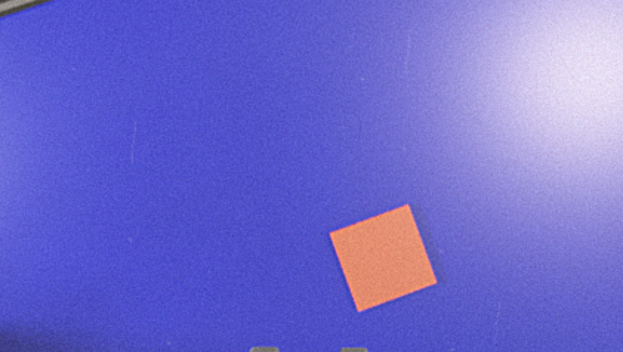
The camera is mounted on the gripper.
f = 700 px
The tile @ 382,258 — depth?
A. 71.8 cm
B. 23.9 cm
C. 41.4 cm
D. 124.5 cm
C
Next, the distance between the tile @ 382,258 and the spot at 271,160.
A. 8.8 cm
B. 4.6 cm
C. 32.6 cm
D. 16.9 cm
A
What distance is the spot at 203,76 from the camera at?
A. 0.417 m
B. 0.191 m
A
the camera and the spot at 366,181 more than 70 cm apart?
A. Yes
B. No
B
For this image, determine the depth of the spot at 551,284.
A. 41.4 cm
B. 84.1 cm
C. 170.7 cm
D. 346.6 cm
A
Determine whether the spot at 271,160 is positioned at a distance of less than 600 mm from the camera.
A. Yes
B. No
A
